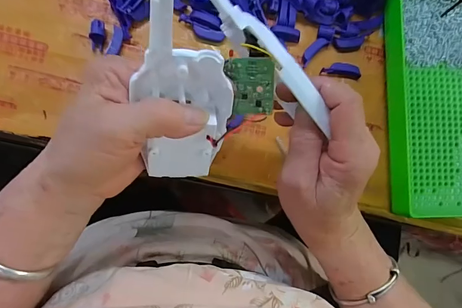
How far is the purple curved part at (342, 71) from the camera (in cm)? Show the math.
Edge pixels: (321, 69), (361, 76)
Actual span ≈ 4.3 cm
Span in pixels = √((361 − 321)² + (76 − 69)²) = 41 px
Focal length ≈ 330 px
Distance = focal length × actual span / span in pixels = 330 × 4.3 / 41 = 34.6 cm
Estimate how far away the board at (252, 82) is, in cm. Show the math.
Edge pixels: (249, 56), (249, 115)
Actual span ≈ 4.1 cm
Span in pixels = 115 − 56 = 59 px
Distance = focal length × actual span / span in pixels = 330 × 4.1 / 59 = 22.9 cm
